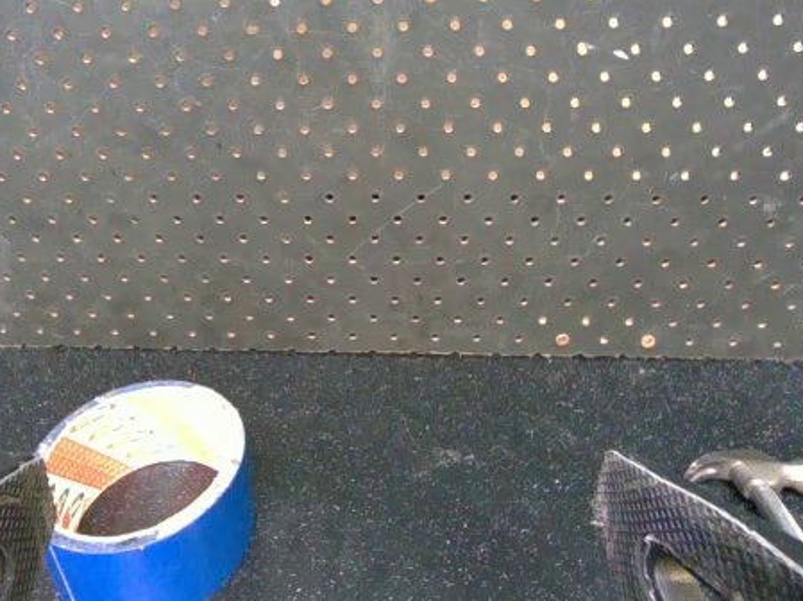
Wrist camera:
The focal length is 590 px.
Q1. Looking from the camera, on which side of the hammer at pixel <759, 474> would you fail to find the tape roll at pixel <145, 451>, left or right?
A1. right

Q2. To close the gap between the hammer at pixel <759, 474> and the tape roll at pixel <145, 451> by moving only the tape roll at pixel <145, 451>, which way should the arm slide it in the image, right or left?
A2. right

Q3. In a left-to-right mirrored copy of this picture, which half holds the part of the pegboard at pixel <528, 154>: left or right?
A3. left

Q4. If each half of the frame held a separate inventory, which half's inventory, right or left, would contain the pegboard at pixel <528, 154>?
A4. right

